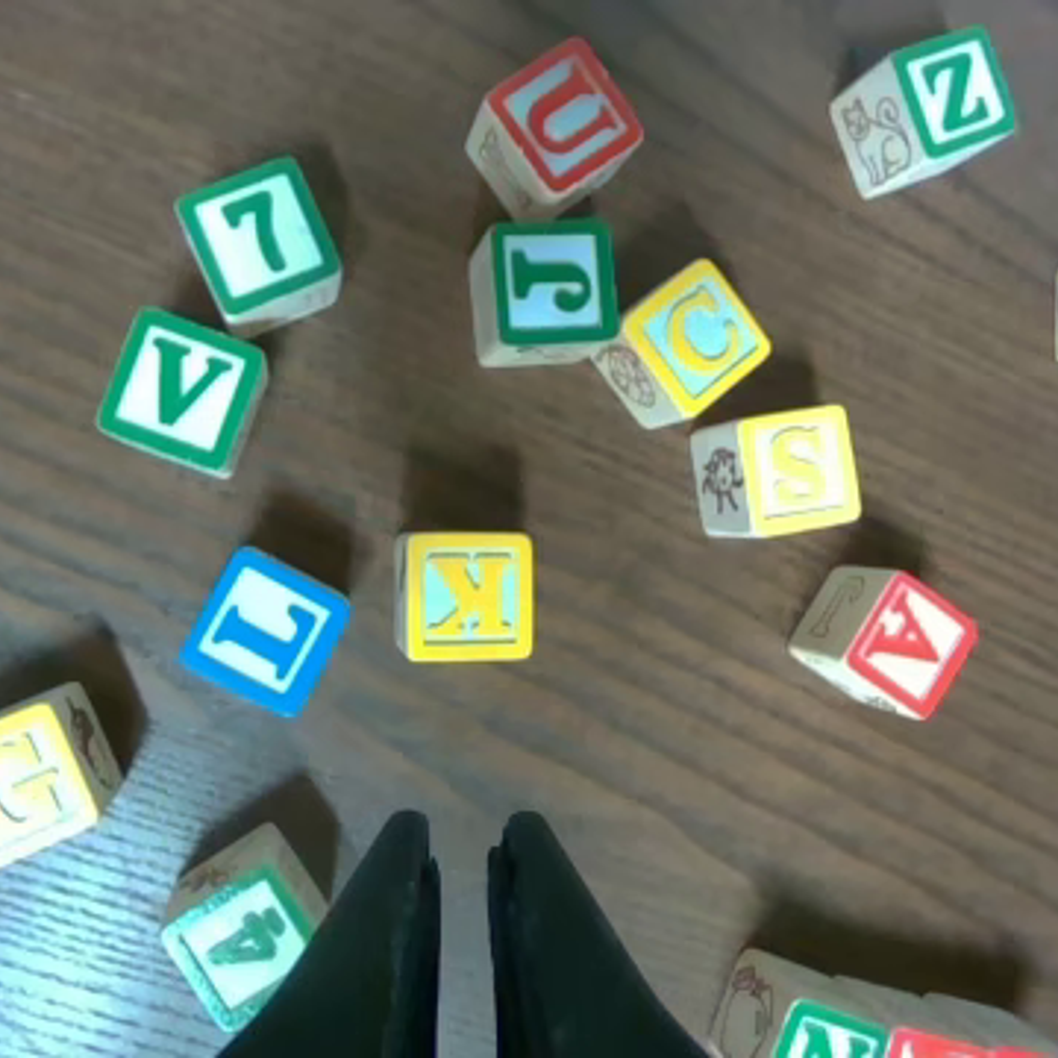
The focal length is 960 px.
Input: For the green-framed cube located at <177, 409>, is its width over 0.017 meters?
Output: Yes
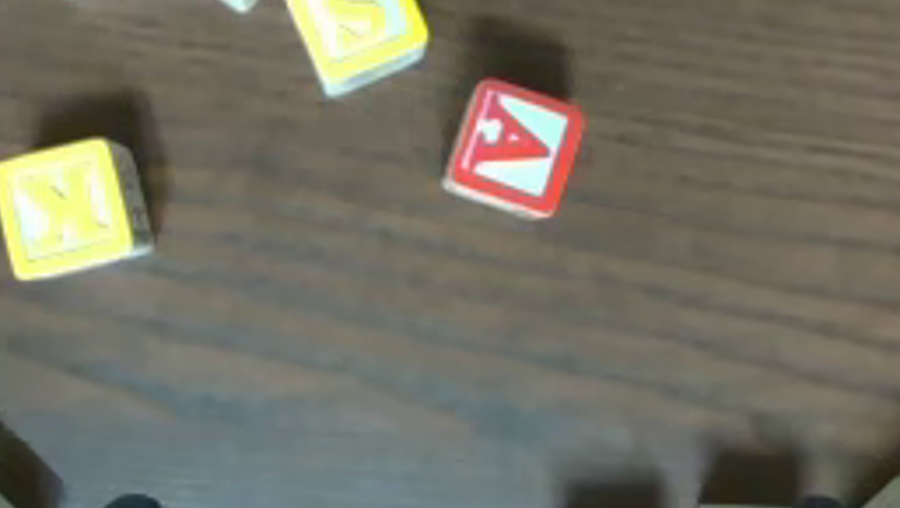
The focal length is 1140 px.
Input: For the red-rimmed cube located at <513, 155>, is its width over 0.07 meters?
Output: No
